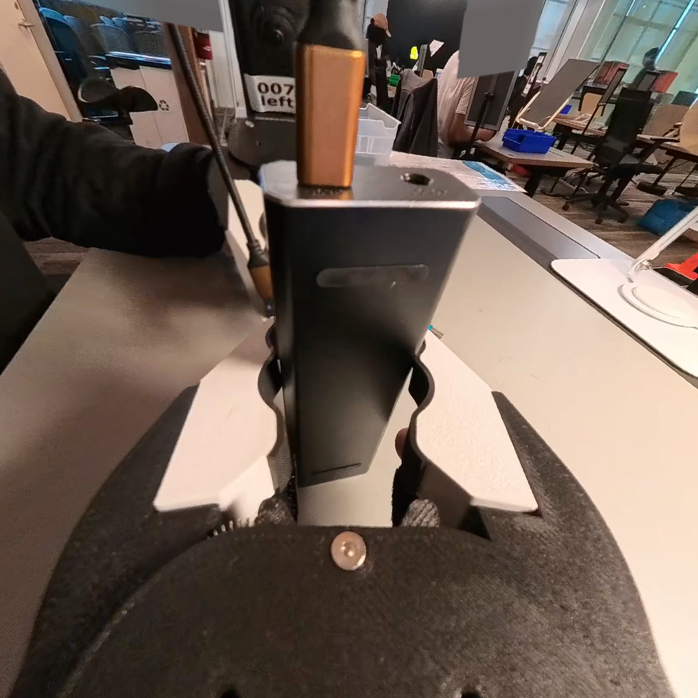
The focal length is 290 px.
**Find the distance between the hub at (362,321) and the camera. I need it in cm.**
approximately 8.6 centimetres

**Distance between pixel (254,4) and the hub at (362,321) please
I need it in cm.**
approximately 18.3 centimetres

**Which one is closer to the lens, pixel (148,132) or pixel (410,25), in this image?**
pixel (148,132)

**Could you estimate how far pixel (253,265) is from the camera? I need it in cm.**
approximately 17.6 centimetres

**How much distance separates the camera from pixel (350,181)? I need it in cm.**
approximately 6.8 centimetres

